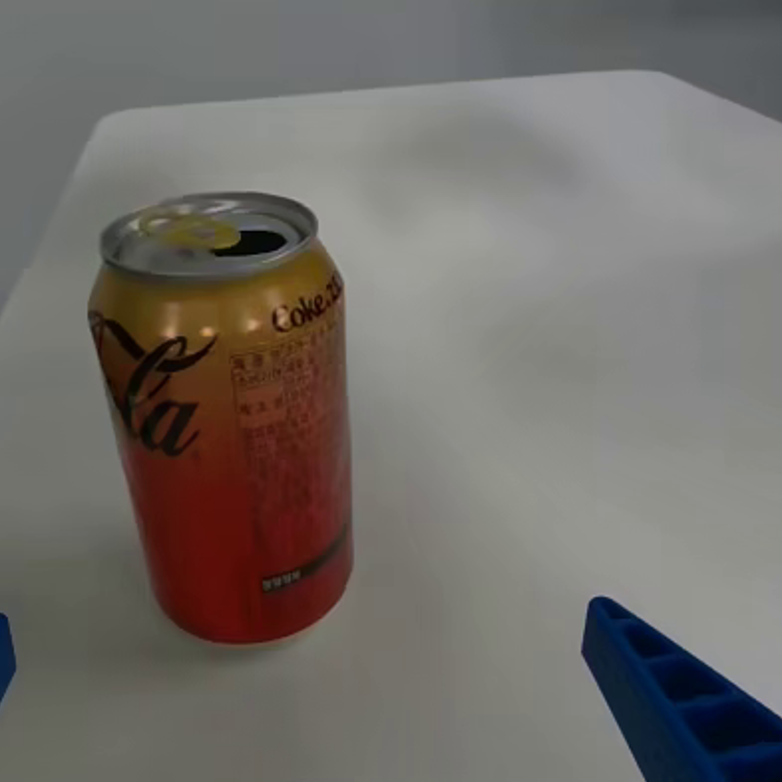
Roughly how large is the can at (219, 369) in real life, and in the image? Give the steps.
Actual size ≈ 12.8 cm
Edges: (212, 193), (230, 641)
Apparent size = √((230 - 212)² + (641 - 193)²) = 448 px
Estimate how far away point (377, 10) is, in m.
1.41
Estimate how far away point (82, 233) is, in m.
0.55
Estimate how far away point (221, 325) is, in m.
0.18
